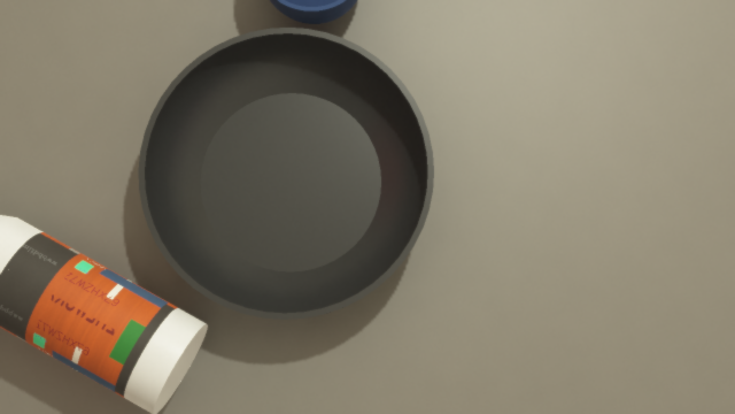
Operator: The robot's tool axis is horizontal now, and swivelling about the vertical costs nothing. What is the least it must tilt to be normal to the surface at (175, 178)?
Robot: about 47°
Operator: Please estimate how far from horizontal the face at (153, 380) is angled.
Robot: about 19°
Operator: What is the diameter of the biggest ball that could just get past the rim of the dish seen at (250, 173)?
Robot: about 130 mm
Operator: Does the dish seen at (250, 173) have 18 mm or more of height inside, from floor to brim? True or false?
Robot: true
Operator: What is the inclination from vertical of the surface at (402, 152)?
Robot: about 45°
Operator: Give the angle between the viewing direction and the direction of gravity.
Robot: about 8°
